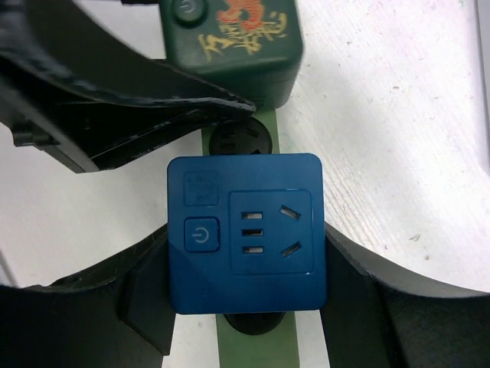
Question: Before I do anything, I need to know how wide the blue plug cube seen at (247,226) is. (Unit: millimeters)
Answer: 58 mm.

